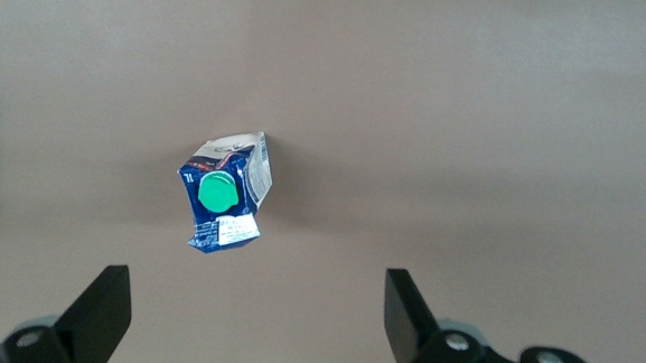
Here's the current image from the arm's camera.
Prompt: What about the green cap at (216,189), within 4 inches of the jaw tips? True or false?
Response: False

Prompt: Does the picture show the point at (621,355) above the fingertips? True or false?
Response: False

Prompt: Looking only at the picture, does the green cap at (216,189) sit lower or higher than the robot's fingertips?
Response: Higher

